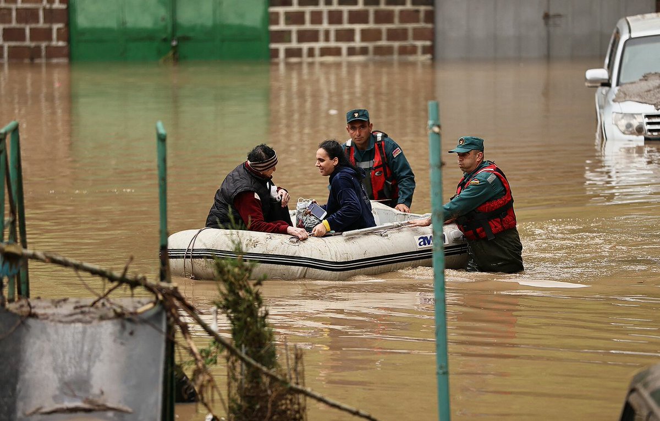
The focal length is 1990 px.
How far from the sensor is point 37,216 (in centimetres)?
2033

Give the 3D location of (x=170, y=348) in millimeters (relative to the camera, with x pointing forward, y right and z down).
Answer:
(8555, -686, 595)

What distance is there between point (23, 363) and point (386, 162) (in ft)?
33.3

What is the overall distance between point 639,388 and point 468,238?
27.3 feet

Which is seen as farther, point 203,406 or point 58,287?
point 58,287

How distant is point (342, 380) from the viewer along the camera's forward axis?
10.7m

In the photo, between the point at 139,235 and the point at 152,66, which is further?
the point at 152,66

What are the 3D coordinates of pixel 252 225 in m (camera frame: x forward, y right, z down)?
(16.08, -0.63, 0.12)

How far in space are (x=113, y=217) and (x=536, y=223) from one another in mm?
4323

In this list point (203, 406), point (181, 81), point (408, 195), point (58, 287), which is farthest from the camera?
point (181, 81)

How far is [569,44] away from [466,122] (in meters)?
22.1

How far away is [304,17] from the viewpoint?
53.9m

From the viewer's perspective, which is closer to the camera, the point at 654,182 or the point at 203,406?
the point at 203,406

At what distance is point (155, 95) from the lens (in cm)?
4084

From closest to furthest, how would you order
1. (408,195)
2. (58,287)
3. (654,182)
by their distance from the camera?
(58,287) → (408,195) → (654,182)

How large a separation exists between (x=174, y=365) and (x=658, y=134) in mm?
17018

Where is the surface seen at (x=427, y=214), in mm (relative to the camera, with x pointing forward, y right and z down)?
(17000, 831, 33)

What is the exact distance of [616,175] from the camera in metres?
23.4

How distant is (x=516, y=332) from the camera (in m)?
12.2

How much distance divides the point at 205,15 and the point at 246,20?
115 centimetres

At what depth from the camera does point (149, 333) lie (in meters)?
8.60

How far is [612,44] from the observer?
28531 mm

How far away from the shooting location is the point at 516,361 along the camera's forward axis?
1113cm
